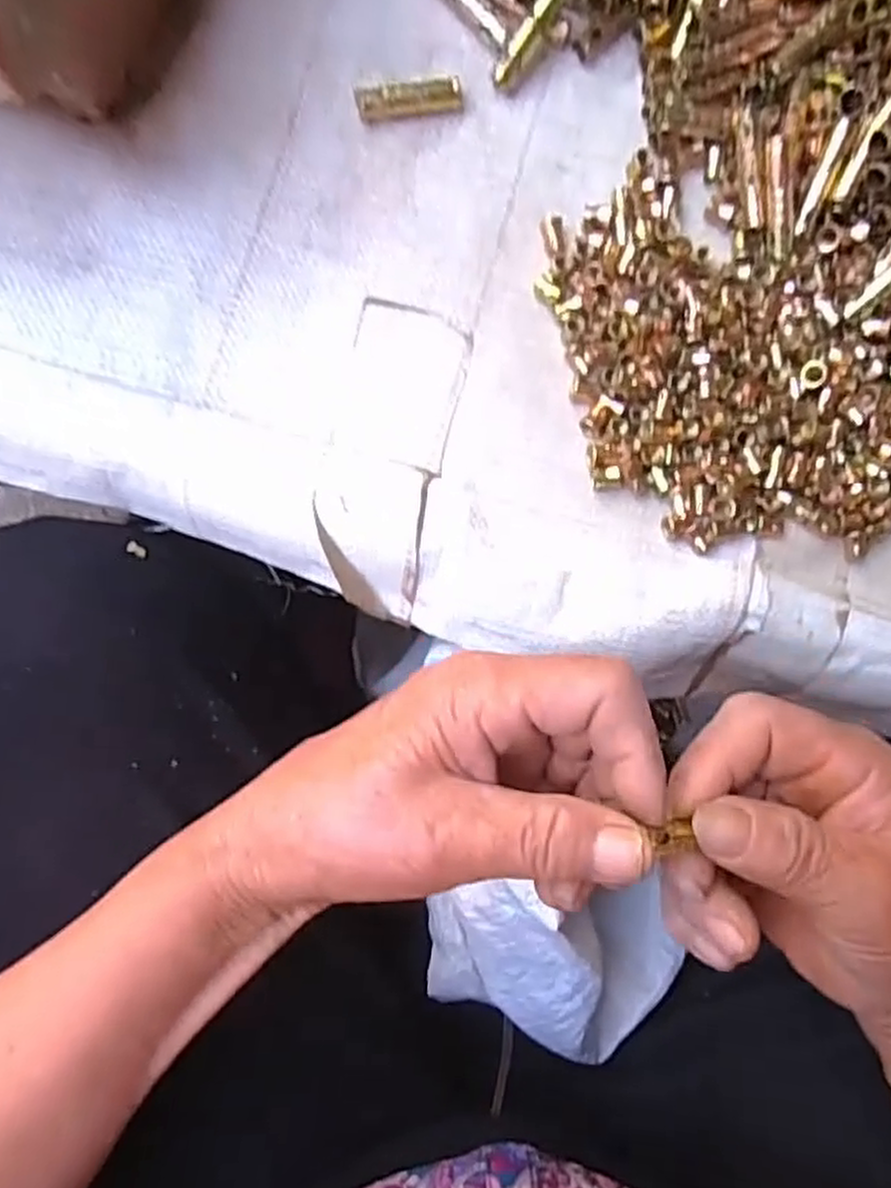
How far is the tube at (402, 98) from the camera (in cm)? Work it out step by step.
Edges: (355, 107), (463, 92)
Actual size ≈ 4.1 cm
Size in the image = √((463 − 355)² + (107 − 92)²) = 109 px
Focal length ≈ 780 px
Distance = focal length × actual size / size in the image = 780 × 4.1 / 109 = 29.3 cm
